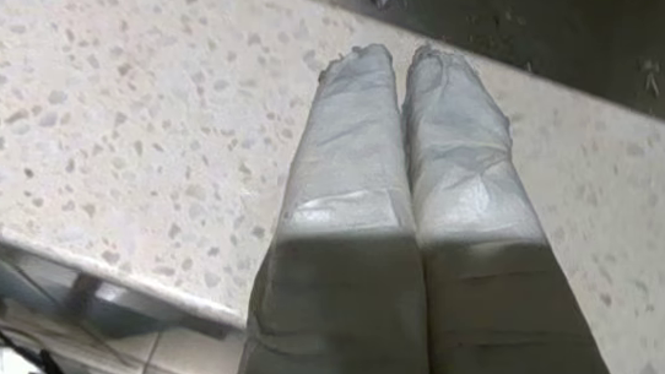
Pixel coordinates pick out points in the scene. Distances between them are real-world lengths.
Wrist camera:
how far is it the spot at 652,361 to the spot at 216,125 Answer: 13.2 centimeters
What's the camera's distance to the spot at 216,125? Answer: 21.8 centimeters
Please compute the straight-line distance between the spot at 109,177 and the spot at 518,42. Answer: 34.6 centimeters
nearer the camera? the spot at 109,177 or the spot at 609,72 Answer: the spot at 109,177
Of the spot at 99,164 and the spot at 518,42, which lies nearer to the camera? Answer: the spot at 99,164
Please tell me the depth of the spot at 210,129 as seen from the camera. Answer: 21.8 centimeters
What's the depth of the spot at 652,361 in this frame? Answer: 21.1 centimeters
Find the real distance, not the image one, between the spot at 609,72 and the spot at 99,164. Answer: 37.5 centimeters
